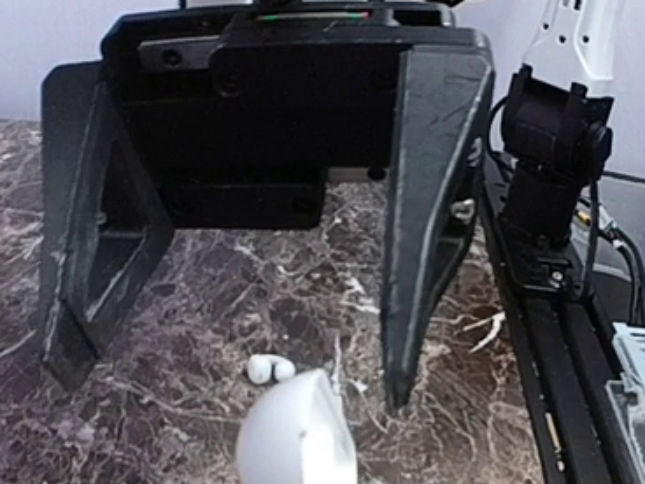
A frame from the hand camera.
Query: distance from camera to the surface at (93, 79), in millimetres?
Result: 144
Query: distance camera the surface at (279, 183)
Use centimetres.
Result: 17.8
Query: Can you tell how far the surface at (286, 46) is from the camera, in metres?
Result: 0.140
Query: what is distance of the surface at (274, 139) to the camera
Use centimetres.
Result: 17.1
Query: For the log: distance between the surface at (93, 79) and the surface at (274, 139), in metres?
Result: 0.054
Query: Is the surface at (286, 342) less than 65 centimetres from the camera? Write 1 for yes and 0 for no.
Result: 1
